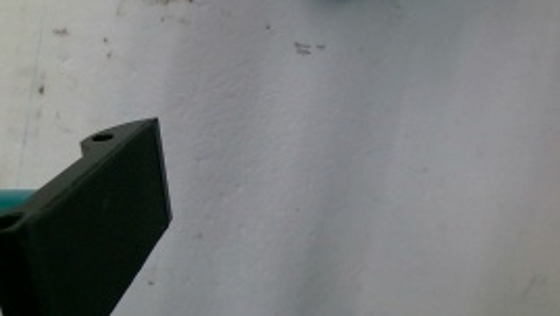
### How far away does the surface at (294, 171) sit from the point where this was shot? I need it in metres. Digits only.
0.23

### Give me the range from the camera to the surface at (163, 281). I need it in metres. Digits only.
0.24

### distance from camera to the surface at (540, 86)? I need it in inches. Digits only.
9

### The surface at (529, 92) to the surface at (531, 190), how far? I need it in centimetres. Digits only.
5

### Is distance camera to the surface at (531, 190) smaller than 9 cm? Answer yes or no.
No

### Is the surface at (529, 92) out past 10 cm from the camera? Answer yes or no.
Yes

